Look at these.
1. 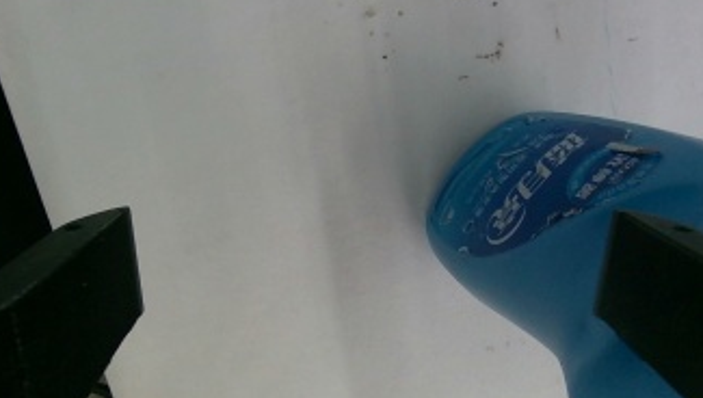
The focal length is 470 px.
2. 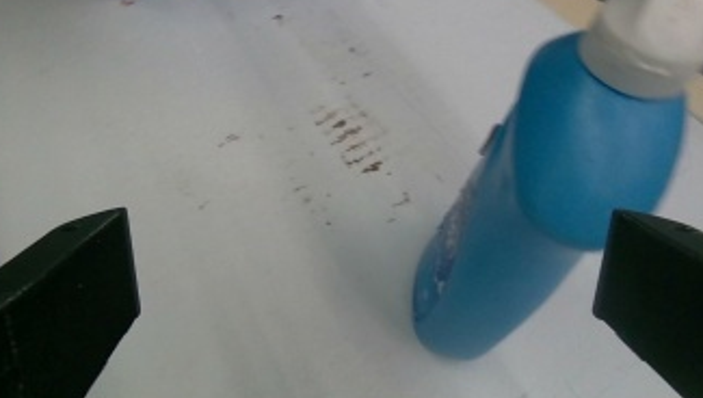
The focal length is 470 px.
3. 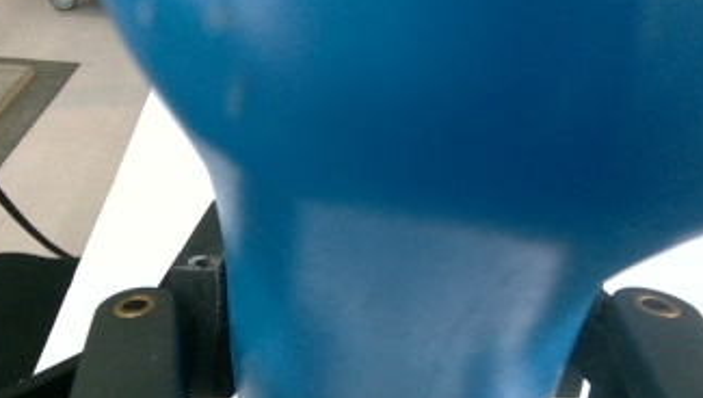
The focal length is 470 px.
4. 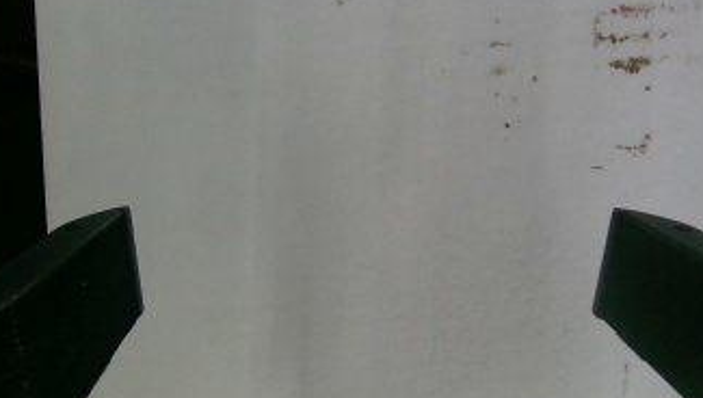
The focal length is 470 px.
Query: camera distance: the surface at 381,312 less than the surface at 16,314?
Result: No
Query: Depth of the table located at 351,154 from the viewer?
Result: 19 cm
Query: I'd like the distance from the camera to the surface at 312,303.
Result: 19 cm
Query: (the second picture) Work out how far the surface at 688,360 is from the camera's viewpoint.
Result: 8 cm
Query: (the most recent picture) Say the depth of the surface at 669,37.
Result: 20 cm
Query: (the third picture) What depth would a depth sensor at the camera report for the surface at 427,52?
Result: 4 cm
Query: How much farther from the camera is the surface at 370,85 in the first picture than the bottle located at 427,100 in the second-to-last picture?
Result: 19 cm
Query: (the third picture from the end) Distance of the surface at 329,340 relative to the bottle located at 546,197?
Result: 16 cm
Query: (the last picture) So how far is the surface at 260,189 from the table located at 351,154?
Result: 4 cm
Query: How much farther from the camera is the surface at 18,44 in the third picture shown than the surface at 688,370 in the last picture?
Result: 159 cm
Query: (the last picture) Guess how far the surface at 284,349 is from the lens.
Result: 19 cm
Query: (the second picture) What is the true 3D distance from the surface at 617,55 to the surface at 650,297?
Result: 8 cm
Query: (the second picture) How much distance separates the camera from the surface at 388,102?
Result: 37 cm
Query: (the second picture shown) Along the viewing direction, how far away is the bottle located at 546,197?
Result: 15 cm
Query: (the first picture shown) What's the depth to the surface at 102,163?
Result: 23 cm
